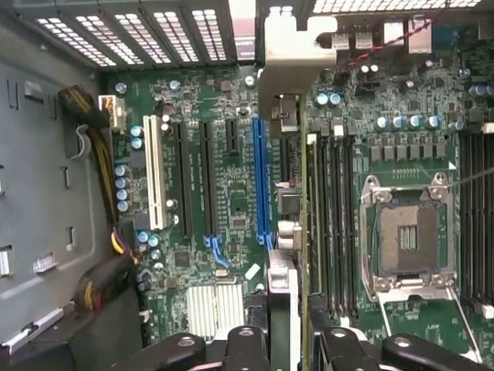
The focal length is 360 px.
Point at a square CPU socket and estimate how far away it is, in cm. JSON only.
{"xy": [408, 227], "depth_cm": 29.1}
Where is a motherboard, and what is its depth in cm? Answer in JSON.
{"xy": [402, 126], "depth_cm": 28.5}
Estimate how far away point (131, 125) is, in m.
0.281
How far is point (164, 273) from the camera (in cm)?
29.0
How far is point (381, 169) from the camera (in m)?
0.288
